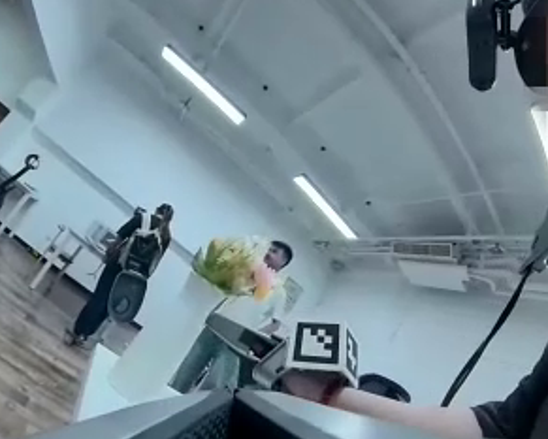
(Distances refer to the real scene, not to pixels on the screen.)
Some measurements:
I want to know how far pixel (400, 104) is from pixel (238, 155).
8.7 feet

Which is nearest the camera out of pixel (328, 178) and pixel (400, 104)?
pixel (400, 104)

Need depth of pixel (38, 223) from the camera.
10.5 feet

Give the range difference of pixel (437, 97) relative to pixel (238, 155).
-6.5 feet

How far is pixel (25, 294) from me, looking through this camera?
6.4 feet

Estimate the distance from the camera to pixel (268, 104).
12.2 feet

